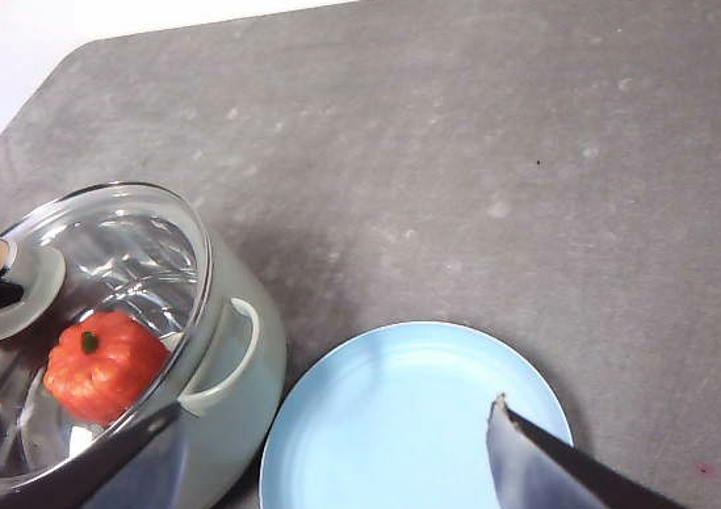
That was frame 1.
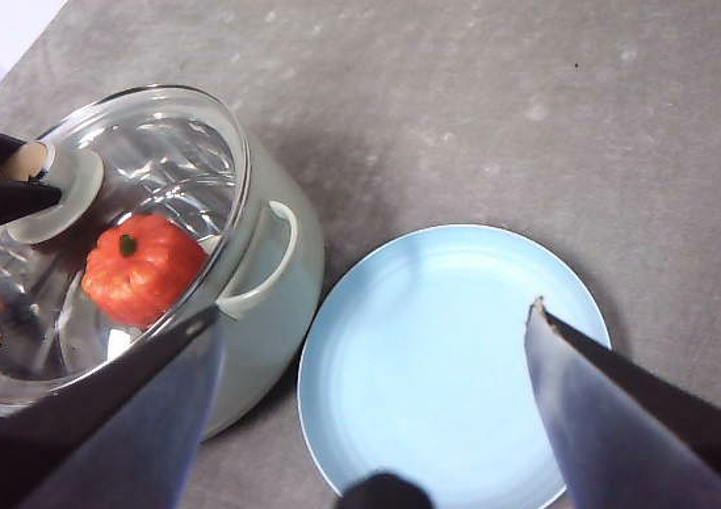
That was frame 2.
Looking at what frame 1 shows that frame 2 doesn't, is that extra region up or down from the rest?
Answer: up
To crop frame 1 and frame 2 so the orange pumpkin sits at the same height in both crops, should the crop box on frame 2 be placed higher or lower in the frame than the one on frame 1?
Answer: higher
